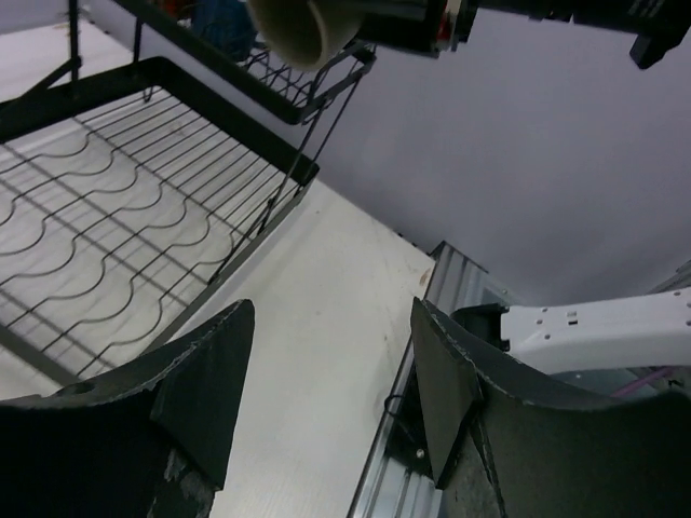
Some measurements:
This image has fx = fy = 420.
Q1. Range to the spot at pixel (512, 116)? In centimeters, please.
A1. 58.7 centimeters, roughly.

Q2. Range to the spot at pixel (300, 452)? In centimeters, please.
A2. 42.1 centimeters.

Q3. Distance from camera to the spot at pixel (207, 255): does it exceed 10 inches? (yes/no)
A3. yes

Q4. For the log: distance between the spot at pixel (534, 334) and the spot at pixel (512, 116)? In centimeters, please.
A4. Looks like 33.7 centimeters.

